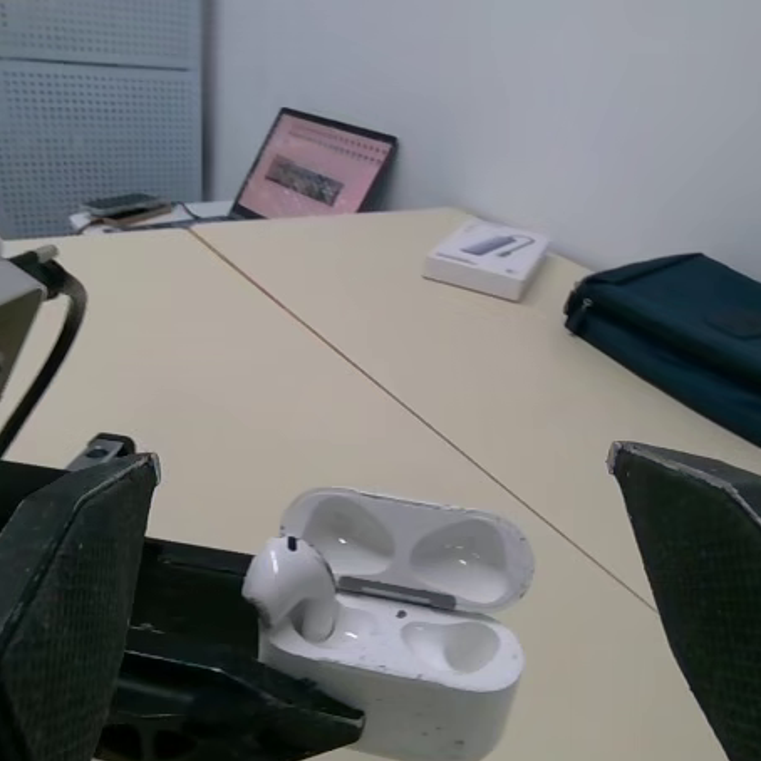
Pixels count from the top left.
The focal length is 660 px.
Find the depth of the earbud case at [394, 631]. 12.1 centimeters
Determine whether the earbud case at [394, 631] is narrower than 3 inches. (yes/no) Yes
